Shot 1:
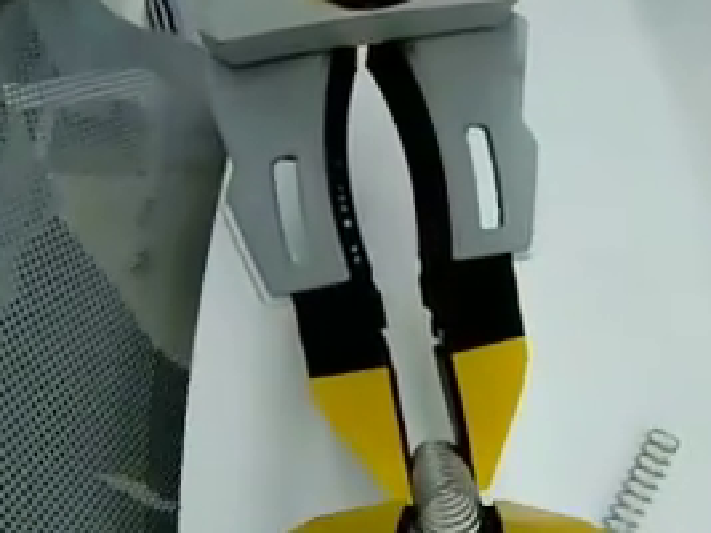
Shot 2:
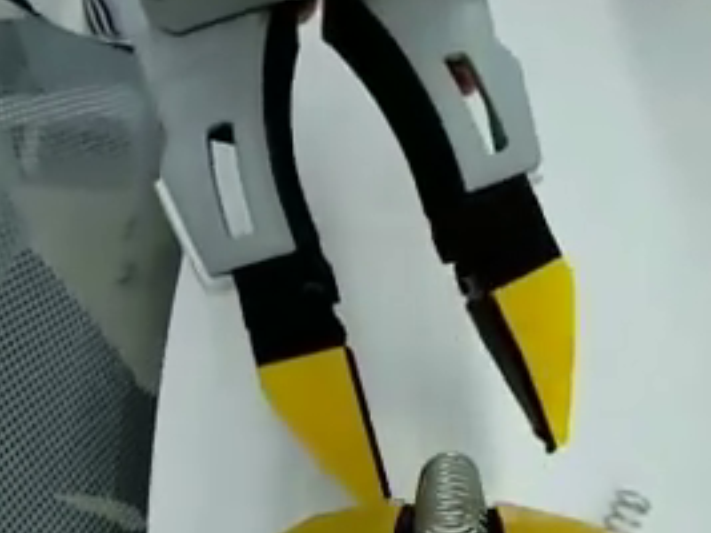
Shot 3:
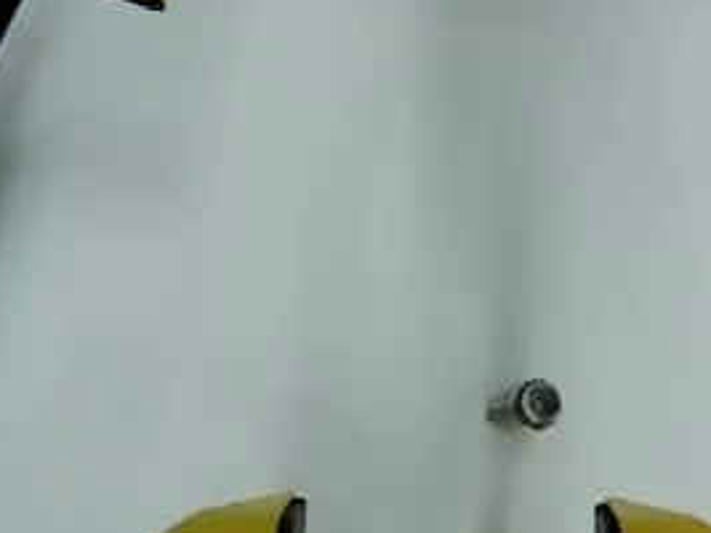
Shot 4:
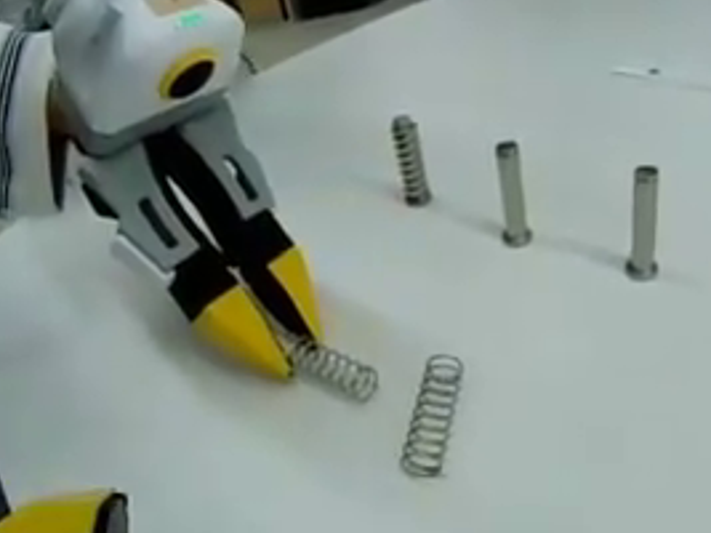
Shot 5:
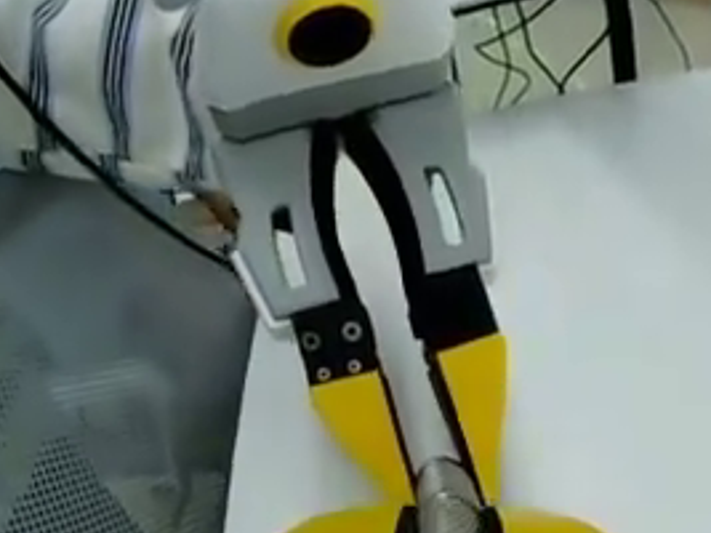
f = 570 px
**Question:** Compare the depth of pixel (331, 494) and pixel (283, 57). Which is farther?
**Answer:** pixel (331, 494)

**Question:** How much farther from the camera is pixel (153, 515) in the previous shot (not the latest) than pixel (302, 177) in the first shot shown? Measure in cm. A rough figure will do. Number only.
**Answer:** 8

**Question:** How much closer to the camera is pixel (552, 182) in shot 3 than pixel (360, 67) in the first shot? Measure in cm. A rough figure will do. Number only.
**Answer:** 11

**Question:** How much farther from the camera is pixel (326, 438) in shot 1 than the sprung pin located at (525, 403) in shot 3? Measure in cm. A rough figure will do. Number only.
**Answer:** 9

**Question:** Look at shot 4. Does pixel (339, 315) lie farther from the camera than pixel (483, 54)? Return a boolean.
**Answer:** False

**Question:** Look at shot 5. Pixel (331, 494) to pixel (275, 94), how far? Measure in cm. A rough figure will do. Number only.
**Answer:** 17

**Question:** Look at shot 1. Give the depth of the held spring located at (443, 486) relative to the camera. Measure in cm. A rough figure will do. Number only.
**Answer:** 12

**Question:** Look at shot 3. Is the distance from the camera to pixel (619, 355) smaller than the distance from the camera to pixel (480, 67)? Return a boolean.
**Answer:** True

